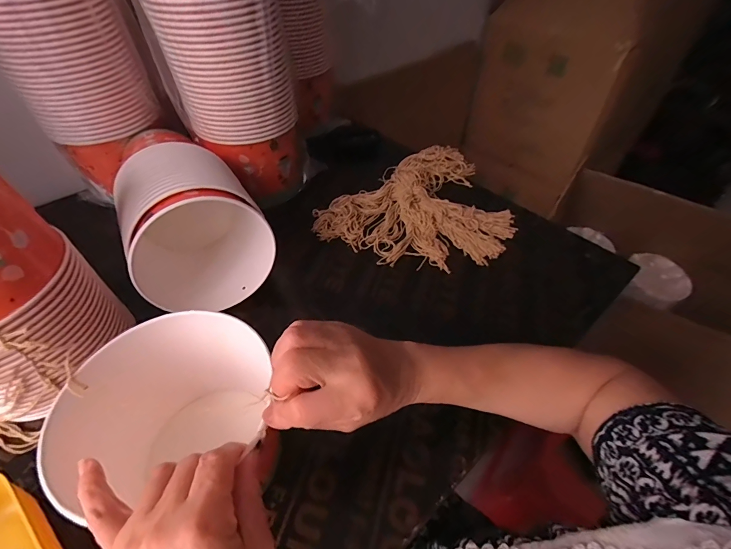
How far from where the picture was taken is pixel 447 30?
3.652 feet

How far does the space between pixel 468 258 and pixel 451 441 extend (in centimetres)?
27.8

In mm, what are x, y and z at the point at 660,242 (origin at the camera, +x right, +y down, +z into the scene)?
(822, -89, 1005)

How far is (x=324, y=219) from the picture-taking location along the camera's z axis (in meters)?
0.62

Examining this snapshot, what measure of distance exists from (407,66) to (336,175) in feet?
2.66

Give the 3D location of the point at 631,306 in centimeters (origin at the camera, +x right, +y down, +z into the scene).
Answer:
(48.1, 5.9, 65.5)

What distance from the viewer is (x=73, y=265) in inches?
15.66

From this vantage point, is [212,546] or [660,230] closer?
[212,546]

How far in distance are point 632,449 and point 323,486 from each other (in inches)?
10.46

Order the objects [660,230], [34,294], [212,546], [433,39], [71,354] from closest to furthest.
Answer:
1. [212,546]
2. [34,294]
3. [71,354]
4. [660,230]
5. [433,39]

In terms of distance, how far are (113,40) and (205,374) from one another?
481 millimetres

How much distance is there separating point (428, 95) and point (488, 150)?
12.26 inches

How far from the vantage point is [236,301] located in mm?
497

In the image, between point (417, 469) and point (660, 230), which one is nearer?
point (417, 469)

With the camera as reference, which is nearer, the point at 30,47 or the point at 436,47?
the point at 30,47

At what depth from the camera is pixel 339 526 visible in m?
0.33

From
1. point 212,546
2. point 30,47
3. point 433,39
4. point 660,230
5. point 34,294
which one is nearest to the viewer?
point 212,546

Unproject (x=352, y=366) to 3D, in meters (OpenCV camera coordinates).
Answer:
(-0.009, 0.064, 0.252)

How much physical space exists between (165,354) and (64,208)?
2.284 ft

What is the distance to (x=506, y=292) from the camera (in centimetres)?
53.6

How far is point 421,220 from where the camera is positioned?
0.60 meters

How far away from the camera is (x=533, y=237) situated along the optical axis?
590 mm

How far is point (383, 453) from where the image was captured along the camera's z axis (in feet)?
1.23
